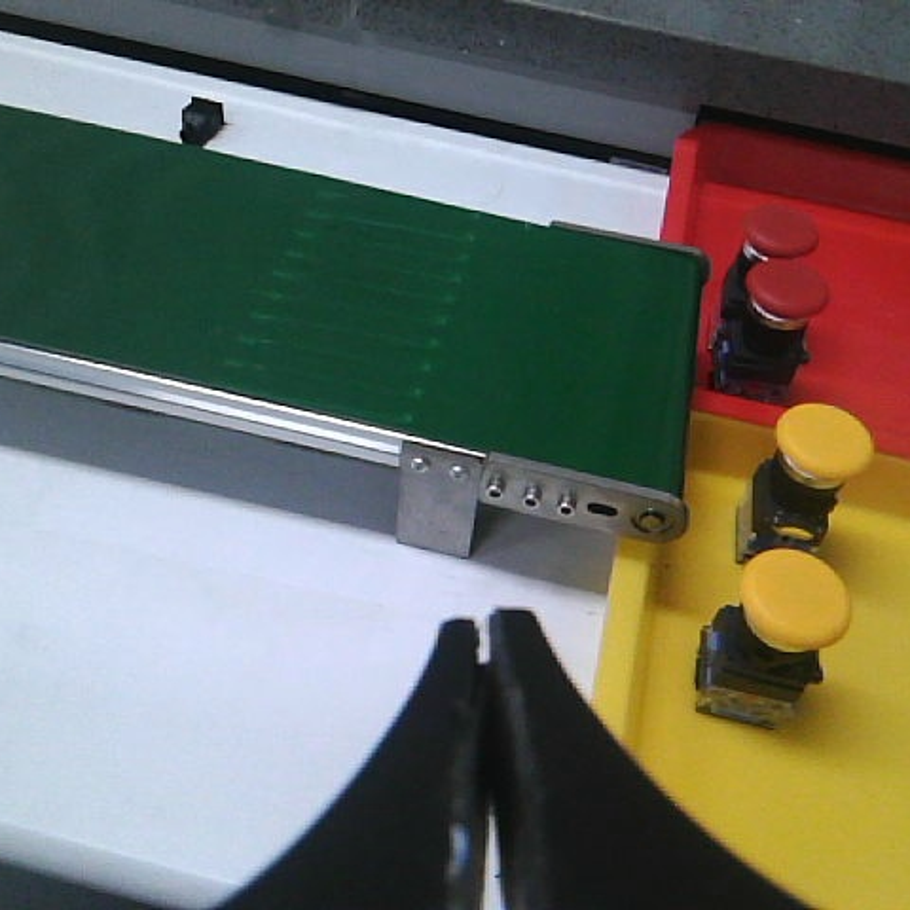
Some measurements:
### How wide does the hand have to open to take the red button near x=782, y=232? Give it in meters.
0.03

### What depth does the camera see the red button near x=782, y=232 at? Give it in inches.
18

